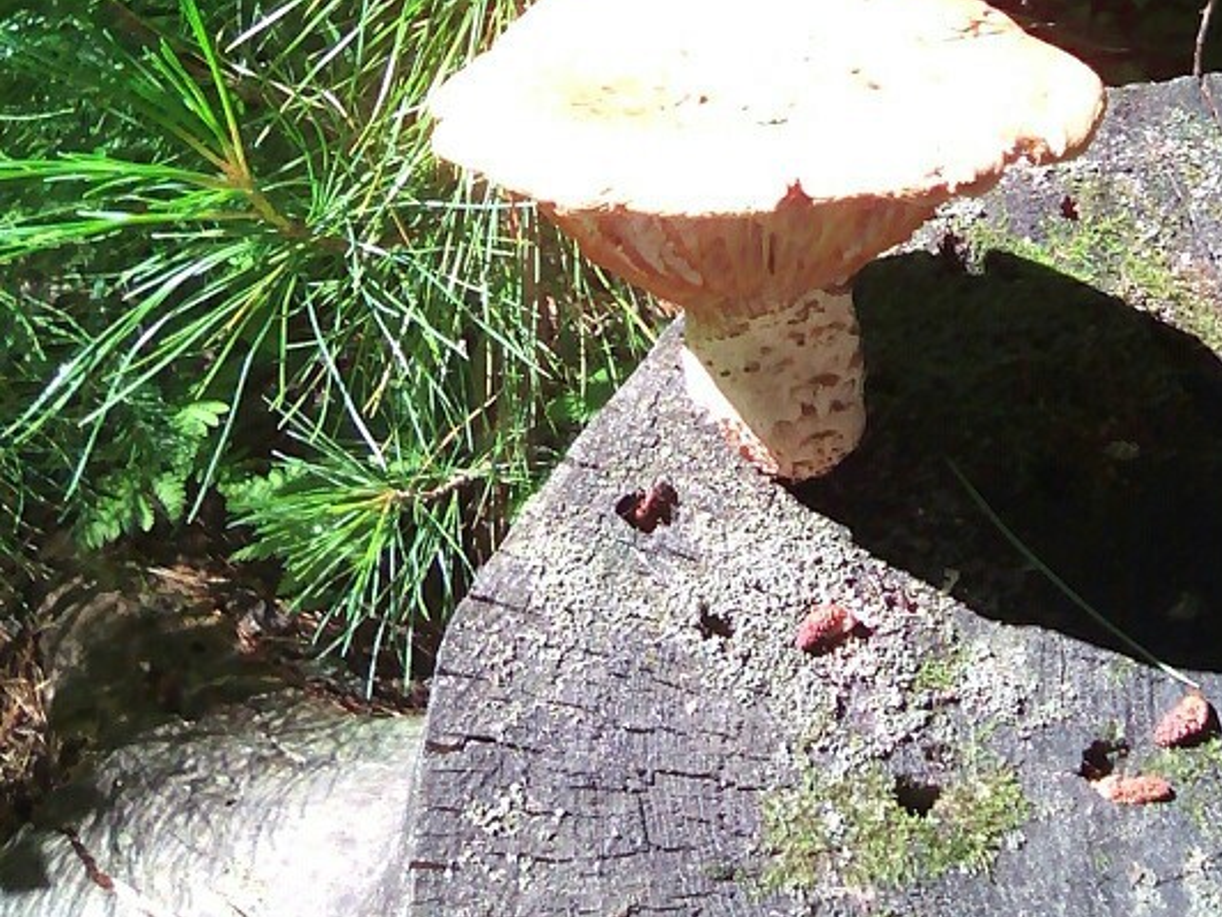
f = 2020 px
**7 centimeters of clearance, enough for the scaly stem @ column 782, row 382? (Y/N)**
Y

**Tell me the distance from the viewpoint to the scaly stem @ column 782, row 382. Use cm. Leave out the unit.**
40

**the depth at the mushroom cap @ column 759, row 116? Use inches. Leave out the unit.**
15

